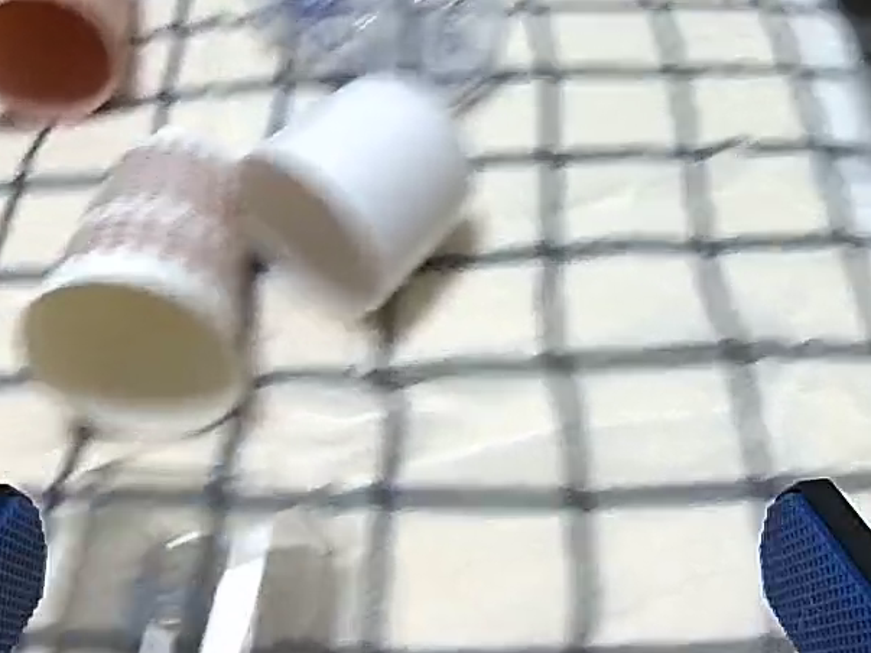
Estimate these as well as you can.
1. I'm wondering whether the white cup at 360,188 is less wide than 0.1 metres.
Yes.
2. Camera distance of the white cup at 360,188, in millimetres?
279 millimetres.
